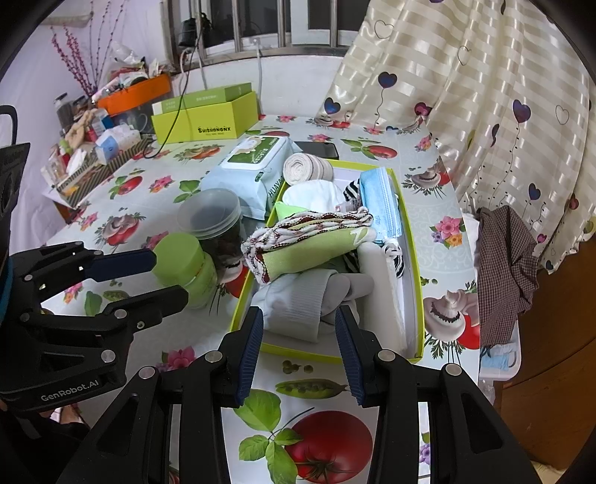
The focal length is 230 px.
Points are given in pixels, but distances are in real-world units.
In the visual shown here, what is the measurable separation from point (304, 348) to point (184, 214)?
6.92 inches

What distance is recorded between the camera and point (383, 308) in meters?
0.164

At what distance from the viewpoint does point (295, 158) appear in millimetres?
271

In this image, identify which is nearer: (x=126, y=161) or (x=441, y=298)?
(x=441, y=298)

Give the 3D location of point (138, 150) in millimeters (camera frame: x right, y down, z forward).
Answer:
(-462, -297, 497)

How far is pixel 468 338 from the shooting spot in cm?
17.1

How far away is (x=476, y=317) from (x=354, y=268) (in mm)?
145

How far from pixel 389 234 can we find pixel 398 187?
0.383 ft

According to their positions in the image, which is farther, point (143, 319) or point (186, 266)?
point (186, 266)

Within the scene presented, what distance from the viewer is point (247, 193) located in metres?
0.255

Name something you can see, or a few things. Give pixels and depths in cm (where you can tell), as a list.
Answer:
- lime-green box (417, 282): 19.0 cm
- vinyl cloth (440, 256): 24.3 cm
- cream curtain (484, 93)
- barred window (260, 18)

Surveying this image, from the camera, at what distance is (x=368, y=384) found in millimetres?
68

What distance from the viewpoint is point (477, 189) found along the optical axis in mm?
505

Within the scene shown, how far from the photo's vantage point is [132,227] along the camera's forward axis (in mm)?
295

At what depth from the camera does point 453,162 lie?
483 mm

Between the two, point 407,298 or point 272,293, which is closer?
point 272,293

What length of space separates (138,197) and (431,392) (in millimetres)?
482

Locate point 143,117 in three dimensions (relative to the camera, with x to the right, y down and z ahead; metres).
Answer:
(-0.526, -0.464, 0.548)
